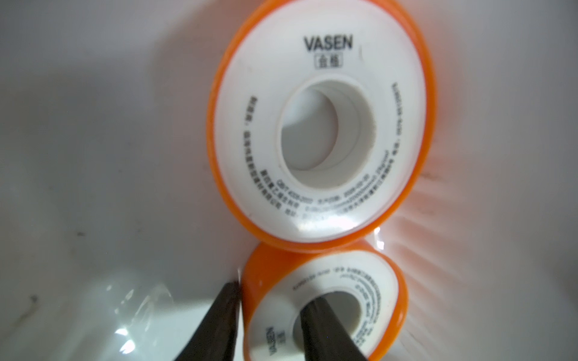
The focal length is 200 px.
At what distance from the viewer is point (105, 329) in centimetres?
7.9

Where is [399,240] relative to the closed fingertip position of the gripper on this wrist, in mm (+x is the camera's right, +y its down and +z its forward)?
(62, -22, 5)

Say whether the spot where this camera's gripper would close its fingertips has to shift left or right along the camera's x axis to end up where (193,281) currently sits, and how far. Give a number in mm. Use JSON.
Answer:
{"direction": "left", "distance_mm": 33}

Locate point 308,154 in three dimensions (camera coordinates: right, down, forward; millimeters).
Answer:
(13, -9, 79)

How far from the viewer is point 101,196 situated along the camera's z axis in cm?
6.6

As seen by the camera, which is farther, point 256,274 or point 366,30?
point 256,274

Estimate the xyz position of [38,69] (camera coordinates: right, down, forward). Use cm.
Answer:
(-6.5, -2.8, 5.5)

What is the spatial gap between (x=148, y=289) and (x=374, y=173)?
9.3 centimetres

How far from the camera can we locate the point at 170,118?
65mm

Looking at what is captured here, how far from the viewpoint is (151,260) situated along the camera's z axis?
2.98 inches

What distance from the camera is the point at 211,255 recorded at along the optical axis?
0.265 ft

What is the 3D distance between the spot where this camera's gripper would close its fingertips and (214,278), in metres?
0.030

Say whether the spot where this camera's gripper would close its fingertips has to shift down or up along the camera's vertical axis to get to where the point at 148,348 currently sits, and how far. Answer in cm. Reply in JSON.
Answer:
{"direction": "down", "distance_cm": 1.7}

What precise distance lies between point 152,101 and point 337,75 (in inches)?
2.21

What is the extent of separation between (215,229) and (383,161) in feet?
0.212

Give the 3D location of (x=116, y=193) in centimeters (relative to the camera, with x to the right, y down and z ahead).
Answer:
(-5.2, 0.5, 6.7)

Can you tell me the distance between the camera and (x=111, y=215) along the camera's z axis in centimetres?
6.8

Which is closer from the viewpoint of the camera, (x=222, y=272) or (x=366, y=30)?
(x=366, y=30)

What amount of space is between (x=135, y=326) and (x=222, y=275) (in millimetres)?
39

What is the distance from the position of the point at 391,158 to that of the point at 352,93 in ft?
0.078

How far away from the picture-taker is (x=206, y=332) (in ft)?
0.209

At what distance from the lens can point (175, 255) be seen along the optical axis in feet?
0.253

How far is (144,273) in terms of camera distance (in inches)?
3.00
